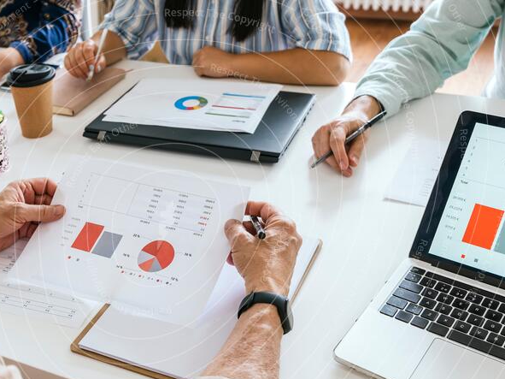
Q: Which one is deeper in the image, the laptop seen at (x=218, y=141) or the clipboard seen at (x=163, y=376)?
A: the laptop
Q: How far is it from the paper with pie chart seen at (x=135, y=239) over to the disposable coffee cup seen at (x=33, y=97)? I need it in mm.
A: 372 millimeters
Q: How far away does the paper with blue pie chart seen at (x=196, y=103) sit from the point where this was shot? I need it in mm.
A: 1261 millimeters
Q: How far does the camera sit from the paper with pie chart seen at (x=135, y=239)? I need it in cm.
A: 97.2 centimeters
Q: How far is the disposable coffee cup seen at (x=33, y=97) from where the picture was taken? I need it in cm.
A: 122.1 centimeters
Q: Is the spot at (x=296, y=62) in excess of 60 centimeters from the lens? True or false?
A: true
